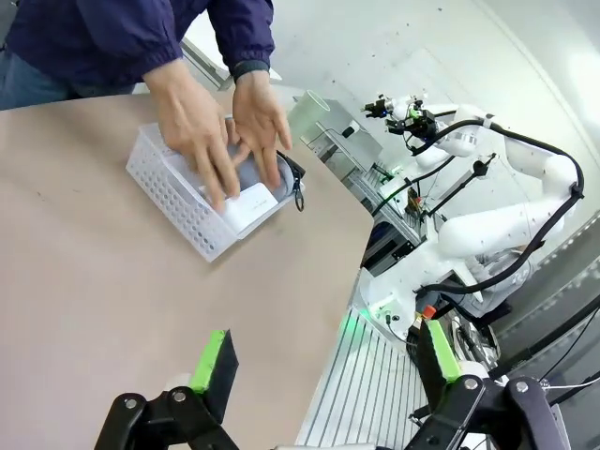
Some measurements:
Prompt: Estimate the distance between the camera and the surface at (415, 216). I need it in centimeters. Tell me briefly.
Response: The camera is 202.6 cm from the surface at (415, 216).

Prompt: Find the distance between the surface at (122, 278) and the camera. I need it in centimeters. Tell me briefly.
Response: Around 35.0 cm.

Prompt: Please tell me the depth of the surface at (164, 49) as seen from the camera. I need it in centimeters. Tell me briefly.
Response: It's 35.4 cm away.

